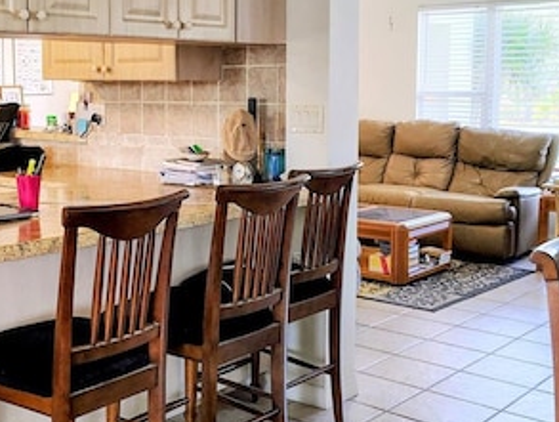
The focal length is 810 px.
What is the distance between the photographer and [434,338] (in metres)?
4.44

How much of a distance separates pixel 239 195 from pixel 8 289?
31.9 inches

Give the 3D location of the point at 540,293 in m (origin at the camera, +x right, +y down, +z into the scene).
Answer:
(1.67, 0.51, 5.48)

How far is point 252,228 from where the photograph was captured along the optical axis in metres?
2.51

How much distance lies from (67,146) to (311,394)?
1.87m

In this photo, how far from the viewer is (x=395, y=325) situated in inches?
183

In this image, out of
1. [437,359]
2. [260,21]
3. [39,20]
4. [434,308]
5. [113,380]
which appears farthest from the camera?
[434,308]

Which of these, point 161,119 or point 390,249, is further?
point 390,249

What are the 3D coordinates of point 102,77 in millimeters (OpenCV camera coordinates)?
(-857, -645, 3793)

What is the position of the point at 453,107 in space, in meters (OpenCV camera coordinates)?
(1.59, -0.97, 7.66)

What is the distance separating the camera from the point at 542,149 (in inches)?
261

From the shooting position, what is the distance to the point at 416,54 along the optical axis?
7.75 m

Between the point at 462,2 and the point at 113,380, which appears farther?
the point at 462,2

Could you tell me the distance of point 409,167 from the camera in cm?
719

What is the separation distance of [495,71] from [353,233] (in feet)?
14.1

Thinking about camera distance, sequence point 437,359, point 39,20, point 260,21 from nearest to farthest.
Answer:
point 39,20 → point 260,21 → point 437,359

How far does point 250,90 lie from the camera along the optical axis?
11.7ft

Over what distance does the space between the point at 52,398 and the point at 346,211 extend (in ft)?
4.57

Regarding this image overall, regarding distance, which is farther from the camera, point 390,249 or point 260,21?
point 390,249

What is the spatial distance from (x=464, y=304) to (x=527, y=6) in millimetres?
3210

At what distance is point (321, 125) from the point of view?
3.34 metres

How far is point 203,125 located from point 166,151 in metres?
0.26

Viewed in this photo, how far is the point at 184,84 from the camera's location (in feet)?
12.3
